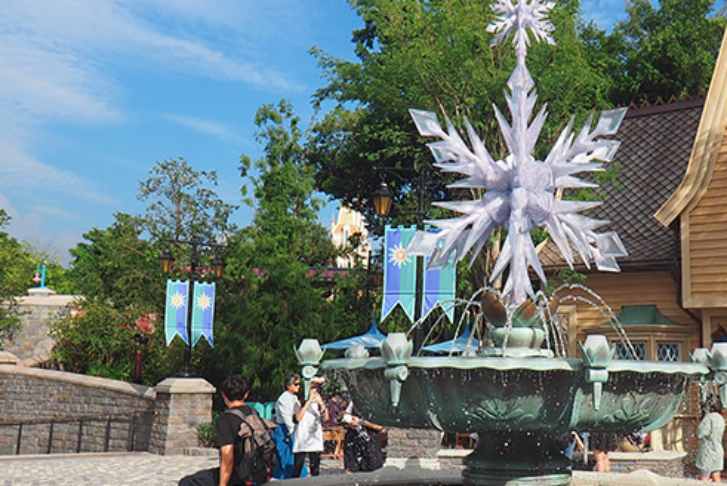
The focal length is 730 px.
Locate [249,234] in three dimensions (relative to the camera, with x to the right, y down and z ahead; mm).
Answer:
(-2795, -140, 20942)

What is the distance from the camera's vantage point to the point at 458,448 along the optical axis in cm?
1537

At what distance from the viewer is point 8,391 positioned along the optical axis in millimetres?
25983

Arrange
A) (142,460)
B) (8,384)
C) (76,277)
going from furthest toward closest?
(76,277)
(8,384)
(142,460)

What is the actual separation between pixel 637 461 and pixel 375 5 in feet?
52.4

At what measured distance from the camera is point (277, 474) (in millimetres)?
9718

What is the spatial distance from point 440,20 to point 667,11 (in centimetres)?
1473

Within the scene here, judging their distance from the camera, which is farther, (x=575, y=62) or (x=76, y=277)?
(x=76, y=277)

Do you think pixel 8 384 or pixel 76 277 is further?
pixel 76 277

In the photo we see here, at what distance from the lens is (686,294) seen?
16.0 m

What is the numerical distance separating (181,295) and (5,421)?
33.9 ft

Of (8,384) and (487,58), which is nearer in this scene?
(487,58)

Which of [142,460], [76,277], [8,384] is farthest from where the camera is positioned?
[76,277]

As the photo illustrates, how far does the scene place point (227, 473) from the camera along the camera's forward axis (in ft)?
24.5

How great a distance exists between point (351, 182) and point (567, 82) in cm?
1124

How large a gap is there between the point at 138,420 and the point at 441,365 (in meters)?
17.6

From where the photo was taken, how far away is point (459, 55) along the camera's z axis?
1896 cm

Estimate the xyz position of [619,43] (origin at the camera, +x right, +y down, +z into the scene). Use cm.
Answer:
(1091, -839, 2961)

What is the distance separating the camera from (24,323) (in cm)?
3193

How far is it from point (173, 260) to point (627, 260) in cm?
1271

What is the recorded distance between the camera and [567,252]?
766cm

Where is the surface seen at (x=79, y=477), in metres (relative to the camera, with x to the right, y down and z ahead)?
(-5.06, 4.45, 14.83)

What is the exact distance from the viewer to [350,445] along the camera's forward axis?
464 inches
